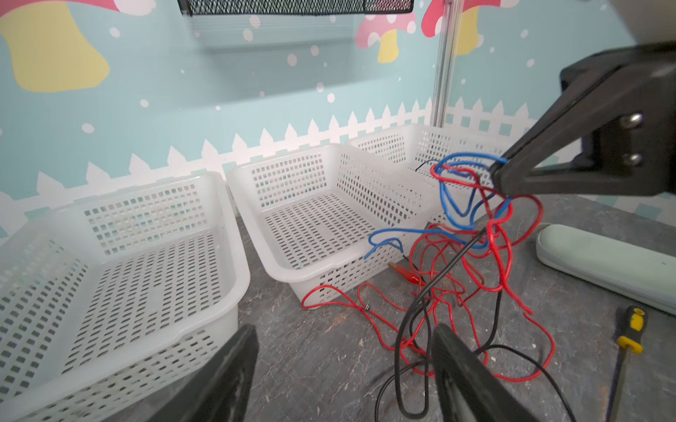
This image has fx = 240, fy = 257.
what is distance of the spot at (70, 115) to the camera
In millimeters, please.

The depth is 371 mm.

Compute the norm of the vector from the spot at (414, 181) to the spot at (333, 89). In millimeters, please.

Approximately 337 mm.

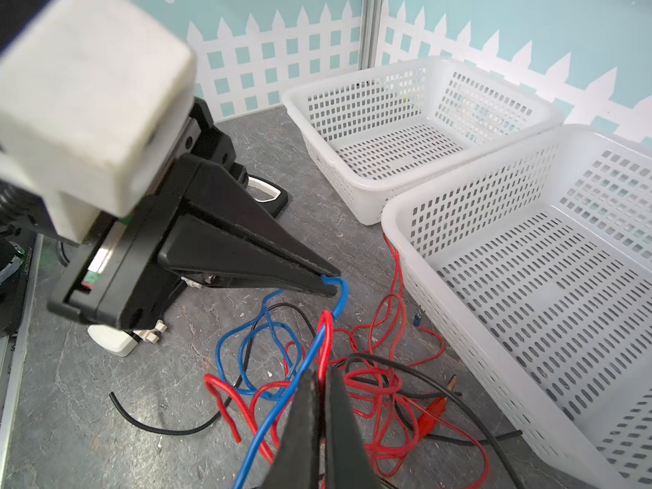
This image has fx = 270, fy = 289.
what is distance of the spot at (423, 148) to the camera
In millimeters, please.

The depth is 504 mm.

Compute the norm of the vector from the spot at (342, 27) to the spot at (27, 272). In millimeters, please.

Approximately 749 mm.

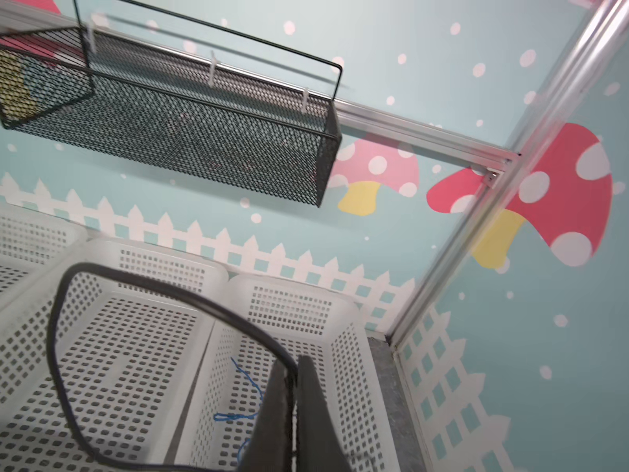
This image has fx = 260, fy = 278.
what is distance of the spot at (310, 17) to the camera
In millimeters, please.

The depth is 366 mm.

Compute the norm of the vector from the spot at (113, 334) to the spot at (438, 383). In millimeters, please.

Approximately 601 mm.

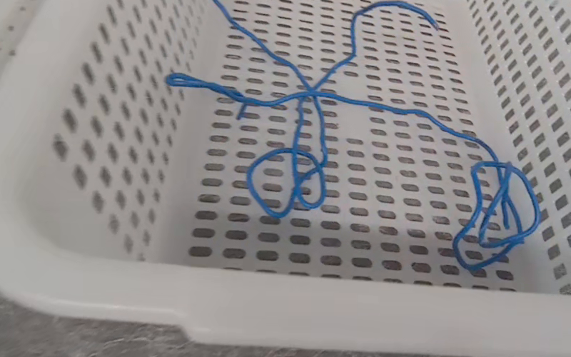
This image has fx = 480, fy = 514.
what is distance of the spot at (245, 158) to the camera
In millimeters, please.

The depth is 269 mm.

Compute the norm of the vector from the spot at (260, 161) to the spot at (245, 158). In millimeters, please.

Approximately 18 mm.

